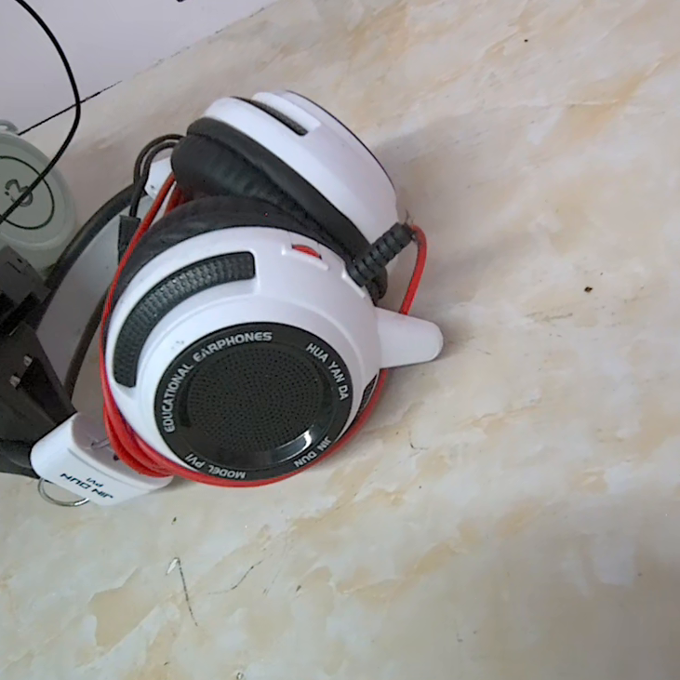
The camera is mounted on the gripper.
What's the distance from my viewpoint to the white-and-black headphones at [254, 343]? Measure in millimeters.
205 millimeters.
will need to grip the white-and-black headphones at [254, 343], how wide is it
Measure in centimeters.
It's about 9.6 centimeters across.
